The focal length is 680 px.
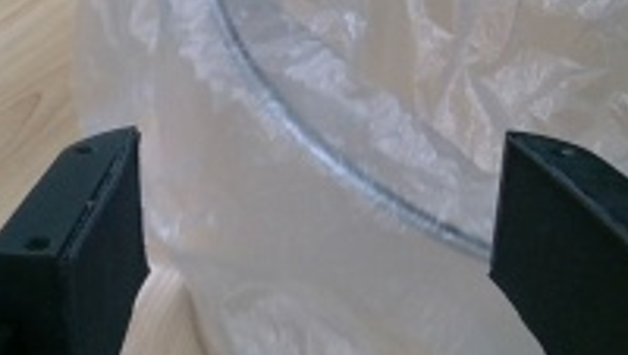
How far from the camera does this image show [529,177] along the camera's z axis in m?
0.093

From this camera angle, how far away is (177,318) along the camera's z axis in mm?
263

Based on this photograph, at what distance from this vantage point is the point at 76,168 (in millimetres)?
87

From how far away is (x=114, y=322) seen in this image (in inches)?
3.32

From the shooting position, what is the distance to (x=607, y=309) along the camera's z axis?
78 millimetres

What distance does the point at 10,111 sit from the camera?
303 millimetres

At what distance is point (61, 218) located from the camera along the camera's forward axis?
0.075 metres

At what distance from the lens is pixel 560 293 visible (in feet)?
0.283
